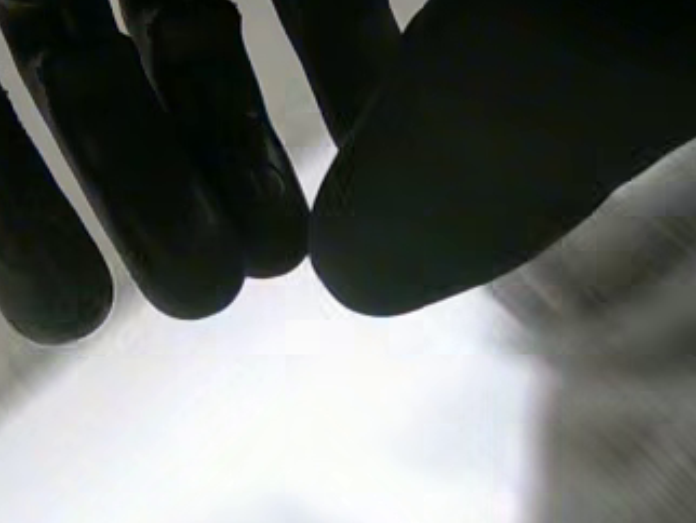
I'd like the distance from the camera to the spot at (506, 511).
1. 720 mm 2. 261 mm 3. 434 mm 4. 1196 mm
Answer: 2
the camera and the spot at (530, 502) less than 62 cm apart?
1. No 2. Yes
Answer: 2
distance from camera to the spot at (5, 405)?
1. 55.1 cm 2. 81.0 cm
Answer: 1
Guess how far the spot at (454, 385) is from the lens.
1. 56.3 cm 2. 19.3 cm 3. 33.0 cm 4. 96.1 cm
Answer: 3
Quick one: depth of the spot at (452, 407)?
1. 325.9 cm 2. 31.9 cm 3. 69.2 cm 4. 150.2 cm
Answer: 2
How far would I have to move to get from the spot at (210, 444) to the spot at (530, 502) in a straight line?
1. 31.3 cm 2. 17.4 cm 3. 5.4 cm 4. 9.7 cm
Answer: 2
